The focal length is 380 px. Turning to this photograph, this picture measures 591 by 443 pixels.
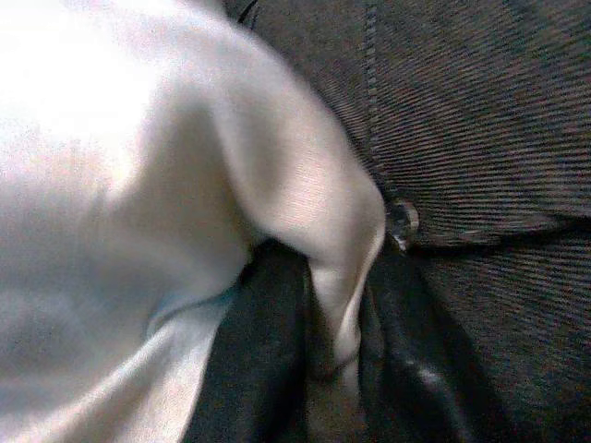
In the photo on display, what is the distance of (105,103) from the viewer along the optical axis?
6.3cm

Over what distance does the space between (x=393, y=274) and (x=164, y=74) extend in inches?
2.12

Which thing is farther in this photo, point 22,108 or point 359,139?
point 359,139

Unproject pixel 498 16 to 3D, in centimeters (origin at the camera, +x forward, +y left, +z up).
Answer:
(6.5, -3.5, 3.5)

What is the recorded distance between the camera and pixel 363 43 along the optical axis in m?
0.086

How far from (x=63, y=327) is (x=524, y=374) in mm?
86

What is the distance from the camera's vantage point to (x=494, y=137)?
0.066m

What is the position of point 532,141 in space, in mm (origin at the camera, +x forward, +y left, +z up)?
(63, -39, 13)

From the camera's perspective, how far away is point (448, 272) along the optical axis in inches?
3.17

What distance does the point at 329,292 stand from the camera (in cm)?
7.1

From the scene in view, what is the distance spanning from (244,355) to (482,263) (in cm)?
4.9

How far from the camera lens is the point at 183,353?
7.5cm

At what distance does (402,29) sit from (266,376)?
72mm

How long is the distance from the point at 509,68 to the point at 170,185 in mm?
60

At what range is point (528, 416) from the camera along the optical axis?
0.216 feet

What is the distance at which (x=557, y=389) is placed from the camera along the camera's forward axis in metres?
0.065

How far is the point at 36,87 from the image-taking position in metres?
0.066

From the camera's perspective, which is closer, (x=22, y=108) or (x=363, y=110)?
(x=22, y=108)

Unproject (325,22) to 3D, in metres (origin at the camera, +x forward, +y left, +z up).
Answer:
(0.095, -0.007, 0.049)
